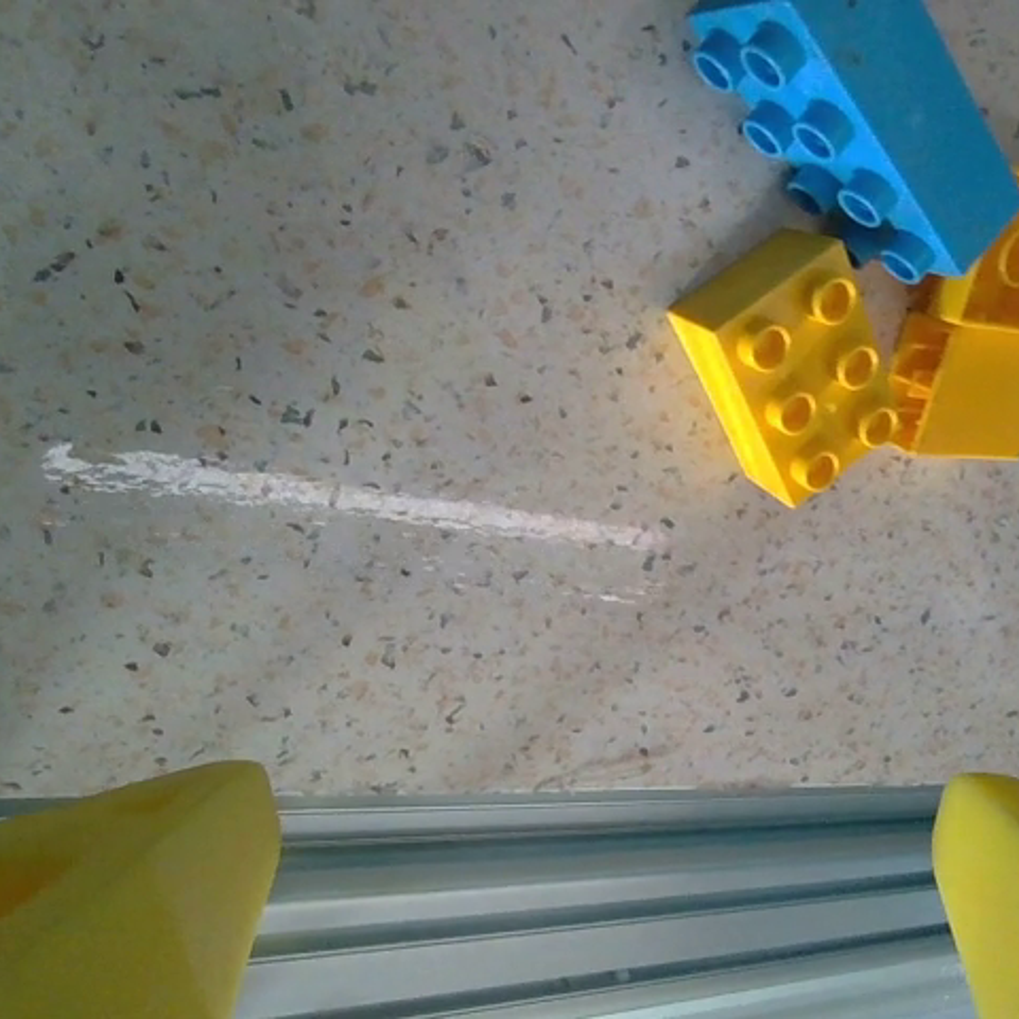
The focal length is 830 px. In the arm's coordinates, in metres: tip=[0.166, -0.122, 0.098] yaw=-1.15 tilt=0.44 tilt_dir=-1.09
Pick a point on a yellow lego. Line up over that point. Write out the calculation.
Yellow lego: at (778, 340)
Spot straight below the gripper: (418, 503)
Error right in the picture ≈ 0.067 m
Error up in the picture ≈ 0.032 m
Picture right, in the arm's axes = (cos(yaw), sin(yaw)) = (cos(-1.15), sin(-1.15)) = (0.408, -0.913)
Picture up, in the arm's axes = (-sin(yaw), cos(yaw)) = (0.913, 0.408)
Move = error right * picture right + error up * picture up = 0.067 * (0.408, -0.913) + 0.032 * (0.913, 0.408) = (0.057, -0.048) m
Goal = tip + move = (0.166, -0.122) + (0.057, -0.048) = (0.223, -0.170) m
Distance to move = sqrt(0.057^2 + (-0.048)^2) = 0.075 m
Lined up already (within 0.02 m)? 0.075 >= 0.02, so no
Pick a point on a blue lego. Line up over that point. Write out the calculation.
Blue lego: at (854, 90)
Spot straight below the gripper: (418, 503)
Error right in the picture ≈ 0.069 m
Error up in the picture ≈ 0.074 m
Picture right, in the arm's axes = (cos(yaw), sin(yaw)) = (cos(-1.15), sin(-1.15)) = (0.408, -0.913)
Picture up, in the arm's axes = (-sin(yaw), cos(yaw)) = (0.913, 0.408)
Move = error right * picture right + error up * picture up = 0.069 * (0.408, -0.913) + 0.074 * (0.913, 0.408) = (0.096, -0.033) m
Goal = tip + move = (0.166, -0.122) + (0.096, -0.033) = (0.262, -0.155) m
Distance to move = sqrt(0.096^2 + (-0.033)^2) = 0.102 m
Lined up already (within 0.02 m)? 0.102 >= 0.02, so no
